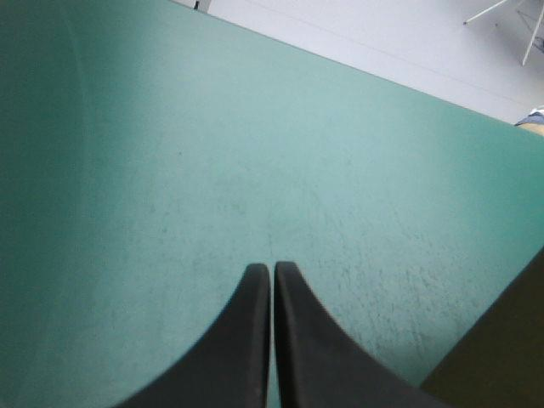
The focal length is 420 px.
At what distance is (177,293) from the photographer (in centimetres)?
31.1

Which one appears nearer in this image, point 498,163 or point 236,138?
point 236,138

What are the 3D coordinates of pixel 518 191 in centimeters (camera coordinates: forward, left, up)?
(60.3, -35.4, -1.2)

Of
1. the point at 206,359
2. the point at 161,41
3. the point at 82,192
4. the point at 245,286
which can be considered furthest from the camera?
the point at 161,41

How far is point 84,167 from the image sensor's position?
34.1cm

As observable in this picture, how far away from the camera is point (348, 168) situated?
0.478 meters

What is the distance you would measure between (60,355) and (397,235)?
32.6 cm

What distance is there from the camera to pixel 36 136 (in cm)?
33.9

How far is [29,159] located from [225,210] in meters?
0.158

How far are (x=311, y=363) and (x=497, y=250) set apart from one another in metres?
0.509

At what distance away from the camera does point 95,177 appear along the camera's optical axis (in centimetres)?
33.9

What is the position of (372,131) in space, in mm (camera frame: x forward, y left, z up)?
(541, -134, 67)

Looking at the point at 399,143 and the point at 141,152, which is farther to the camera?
the point at 399,143

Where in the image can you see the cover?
[501,348]

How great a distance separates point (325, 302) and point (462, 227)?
0.235m

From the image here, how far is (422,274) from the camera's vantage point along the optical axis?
1.399ft

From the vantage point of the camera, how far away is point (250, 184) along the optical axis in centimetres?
40.4

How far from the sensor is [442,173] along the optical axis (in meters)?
0.550
